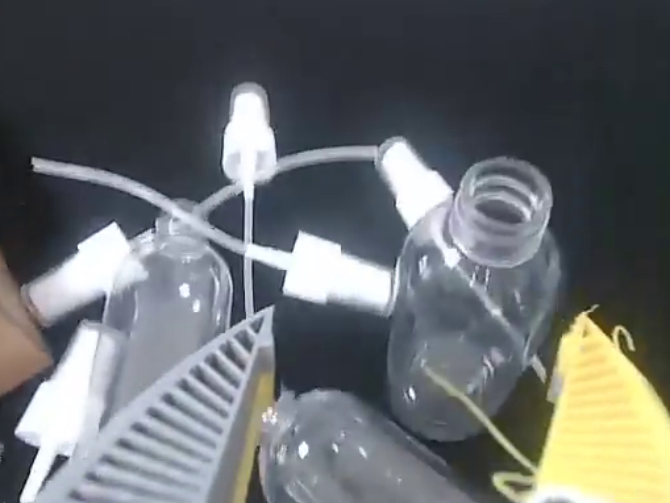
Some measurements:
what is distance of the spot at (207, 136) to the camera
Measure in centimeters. 31.3 cm
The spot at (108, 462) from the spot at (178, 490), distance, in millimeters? 12 mm
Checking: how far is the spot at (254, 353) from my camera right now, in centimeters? 11.5 cm
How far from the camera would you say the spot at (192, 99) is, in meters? 0.328 m
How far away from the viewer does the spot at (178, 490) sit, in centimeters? 8.5 cm
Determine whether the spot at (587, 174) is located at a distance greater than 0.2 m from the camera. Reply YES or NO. YES
